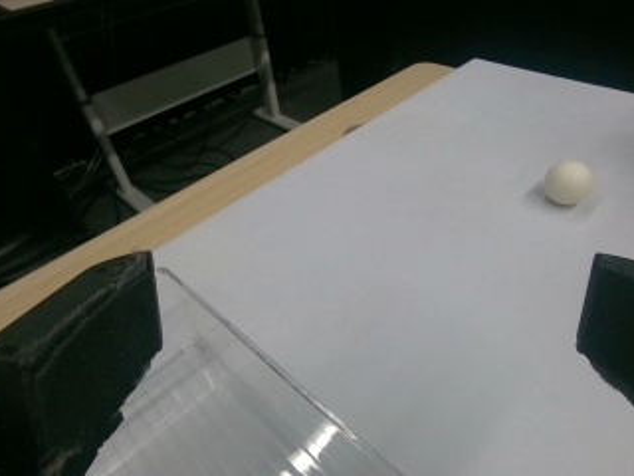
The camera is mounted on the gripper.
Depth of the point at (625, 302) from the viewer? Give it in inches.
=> 2.5
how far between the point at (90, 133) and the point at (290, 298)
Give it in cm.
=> 165.1
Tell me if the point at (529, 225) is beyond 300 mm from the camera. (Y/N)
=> Y
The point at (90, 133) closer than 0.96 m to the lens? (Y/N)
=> N
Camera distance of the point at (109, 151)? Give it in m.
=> 1.592
